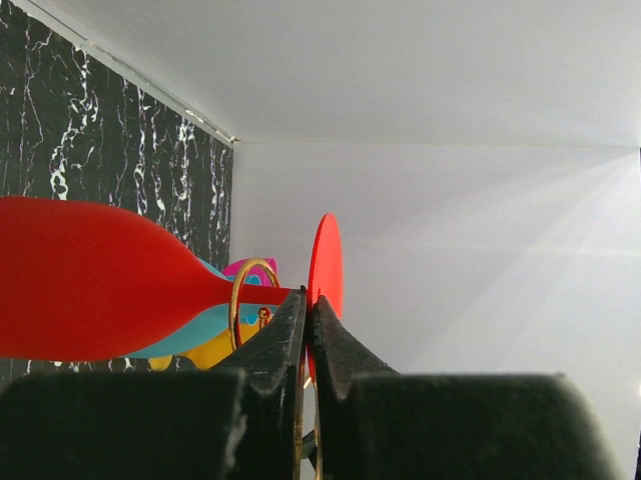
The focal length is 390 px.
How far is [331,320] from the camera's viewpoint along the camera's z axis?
0.346 ft

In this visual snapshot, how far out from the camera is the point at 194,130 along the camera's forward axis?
0.786 m

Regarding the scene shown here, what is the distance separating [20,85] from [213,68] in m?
0.285

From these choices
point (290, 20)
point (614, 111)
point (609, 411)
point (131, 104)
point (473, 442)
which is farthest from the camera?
point (609, 411)

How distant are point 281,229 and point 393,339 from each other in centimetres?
38.9

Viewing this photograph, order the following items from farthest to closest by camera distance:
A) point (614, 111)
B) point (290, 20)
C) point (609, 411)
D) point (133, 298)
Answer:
point (609, 411) → point (614, 111) → point (290, 20) → point (133, 298)

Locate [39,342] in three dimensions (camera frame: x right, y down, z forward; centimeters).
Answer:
(-9.4, 3.4, 13.3)

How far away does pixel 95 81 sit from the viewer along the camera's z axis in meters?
0.510

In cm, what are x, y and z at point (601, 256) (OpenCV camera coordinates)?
(63.3, 3.1, 85.0)

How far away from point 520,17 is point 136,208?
1.913ft

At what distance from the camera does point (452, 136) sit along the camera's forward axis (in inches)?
35.32

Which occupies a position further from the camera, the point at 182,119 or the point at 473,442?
the point at 182,119

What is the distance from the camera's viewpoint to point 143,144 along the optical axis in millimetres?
618

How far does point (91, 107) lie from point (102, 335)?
0.475m

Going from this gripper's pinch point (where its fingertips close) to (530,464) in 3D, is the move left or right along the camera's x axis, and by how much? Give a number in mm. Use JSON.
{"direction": "right", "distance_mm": 18}

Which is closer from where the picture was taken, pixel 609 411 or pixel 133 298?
pixel 133 298

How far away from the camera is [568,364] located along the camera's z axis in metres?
0.854

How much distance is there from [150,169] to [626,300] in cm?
99.1

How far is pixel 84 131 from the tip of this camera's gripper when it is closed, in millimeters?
478

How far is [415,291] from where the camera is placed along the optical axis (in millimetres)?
935

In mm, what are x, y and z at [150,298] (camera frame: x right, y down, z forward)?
(-59, 20, 141)

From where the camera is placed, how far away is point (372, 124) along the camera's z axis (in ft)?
2.818

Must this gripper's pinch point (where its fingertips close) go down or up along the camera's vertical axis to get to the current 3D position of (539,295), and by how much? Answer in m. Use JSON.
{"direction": "down", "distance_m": 0.100}

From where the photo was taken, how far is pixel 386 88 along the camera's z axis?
0.687m

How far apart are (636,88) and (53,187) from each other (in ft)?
2.778

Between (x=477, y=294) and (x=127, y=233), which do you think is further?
(x=477, y=294)

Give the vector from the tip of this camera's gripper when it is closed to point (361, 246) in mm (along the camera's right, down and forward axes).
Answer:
(119, -9, 821)
